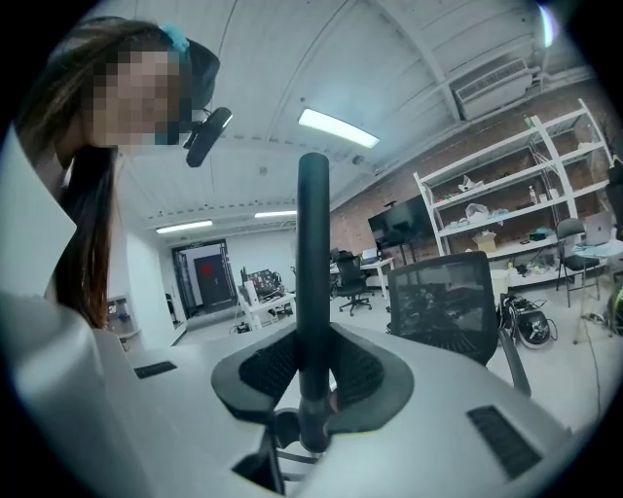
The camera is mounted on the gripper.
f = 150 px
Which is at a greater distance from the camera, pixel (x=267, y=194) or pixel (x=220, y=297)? Between pixel (x=267, y=194) and pixel (x=220, y=297), the greater distance from the camera belongs to pixel (x=220, y=297).
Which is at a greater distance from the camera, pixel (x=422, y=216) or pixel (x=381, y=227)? Between pixel (x=422, y=216) and pixel (x=381, y=227), the greater distance from the camera belongs to pixel (x=381, y=227).
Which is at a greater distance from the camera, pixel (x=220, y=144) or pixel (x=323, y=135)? Between pixel (x=220, y=144) and pixel (x=323, y=135), the greater distance from the camera belongs to pixel (x=323, y=135).
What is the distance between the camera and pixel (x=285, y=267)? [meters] Pixel (x=285, y=267) appears at a camera distance of 5.73 m.
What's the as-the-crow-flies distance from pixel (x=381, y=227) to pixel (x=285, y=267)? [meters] The actual distance between pixel (x=381, y=227) and pixel (x=285, y=267) is close to 3.95 m.
